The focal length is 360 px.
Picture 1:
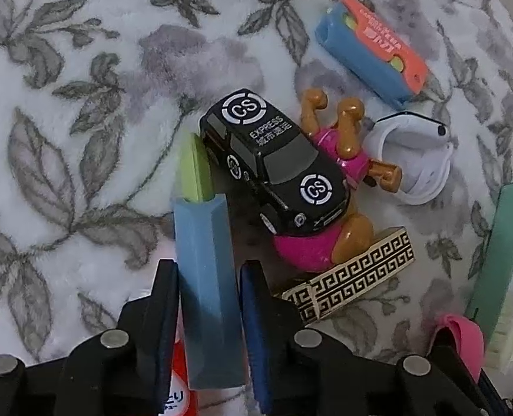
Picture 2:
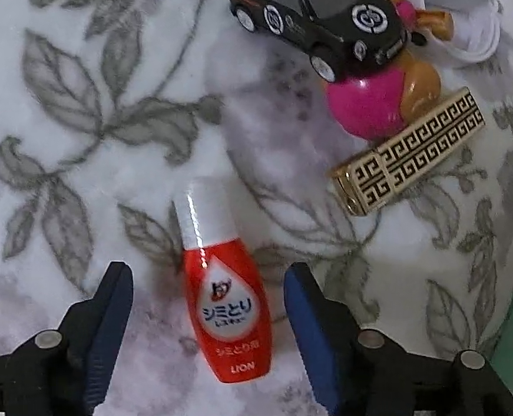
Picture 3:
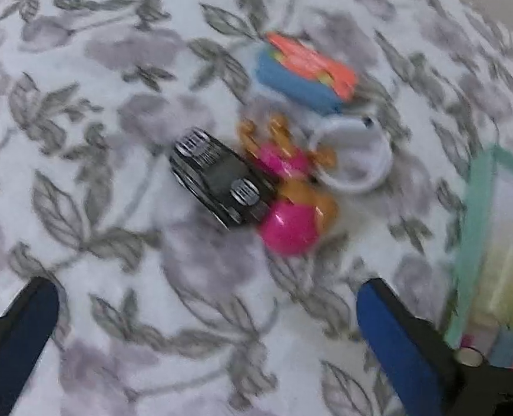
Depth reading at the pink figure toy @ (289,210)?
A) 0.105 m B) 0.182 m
B) 0.182 m
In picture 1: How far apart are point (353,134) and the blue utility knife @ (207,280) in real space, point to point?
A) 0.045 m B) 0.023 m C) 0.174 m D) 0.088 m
D) 0.088 m
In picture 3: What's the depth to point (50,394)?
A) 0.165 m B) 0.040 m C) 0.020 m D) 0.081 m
A) 0.165 m
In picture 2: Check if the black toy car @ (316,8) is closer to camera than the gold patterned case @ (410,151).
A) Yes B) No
A) Yes
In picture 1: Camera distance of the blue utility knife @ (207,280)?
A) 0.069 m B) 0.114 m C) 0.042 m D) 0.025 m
B) 0.114 m
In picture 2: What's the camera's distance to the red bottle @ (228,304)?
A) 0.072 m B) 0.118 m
B) 0.118 m
